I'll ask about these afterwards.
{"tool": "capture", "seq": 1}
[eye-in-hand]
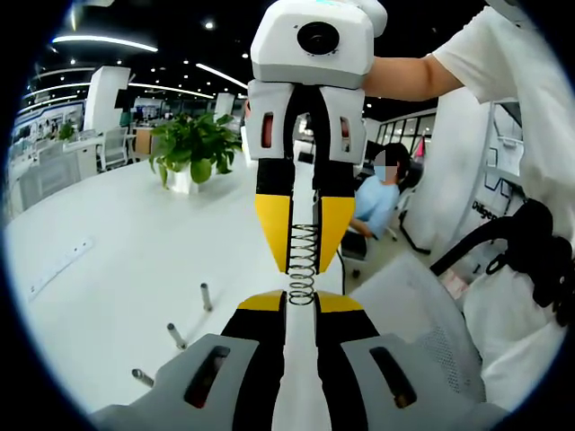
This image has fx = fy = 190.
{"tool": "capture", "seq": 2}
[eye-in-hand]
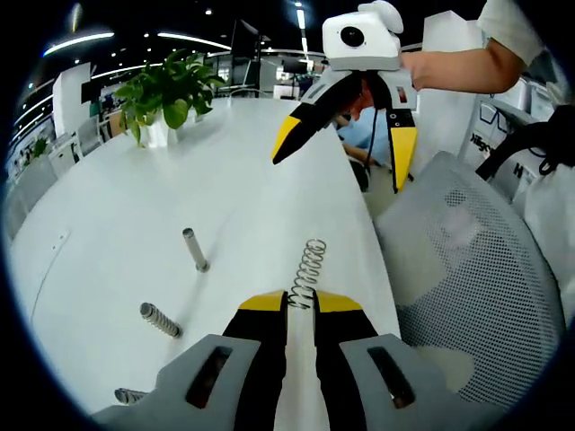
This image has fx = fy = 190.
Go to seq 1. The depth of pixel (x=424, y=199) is 2.30 m.
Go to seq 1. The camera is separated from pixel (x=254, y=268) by 0.37 m.
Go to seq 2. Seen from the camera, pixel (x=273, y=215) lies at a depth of 0.28 m.
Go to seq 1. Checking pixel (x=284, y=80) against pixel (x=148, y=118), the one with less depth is pixel (x=284, y=80).
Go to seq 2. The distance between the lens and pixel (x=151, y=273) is 0.17 m.
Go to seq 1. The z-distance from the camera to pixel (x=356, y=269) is 1.66 m.
